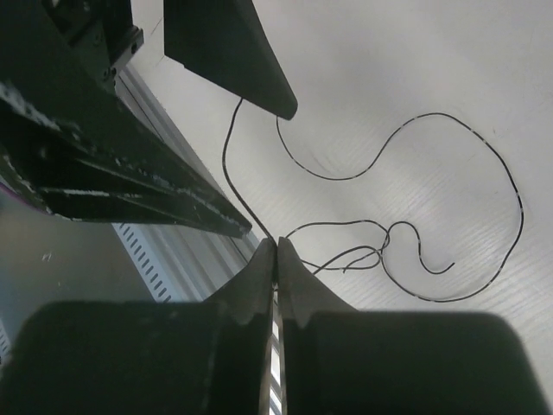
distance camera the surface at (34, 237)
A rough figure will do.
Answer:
The camera sees the surface at (34, 237) at a depth of 22 in.
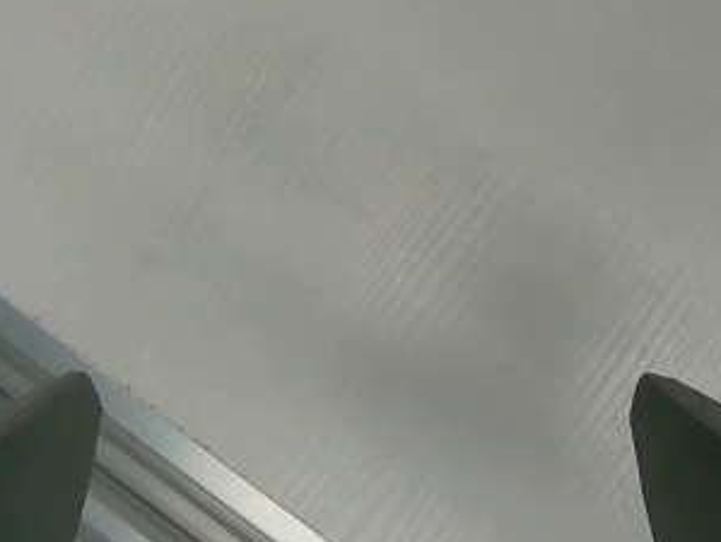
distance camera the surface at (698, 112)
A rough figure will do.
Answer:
The camera sees the surface at (698, 112) at a depth of 13 in.
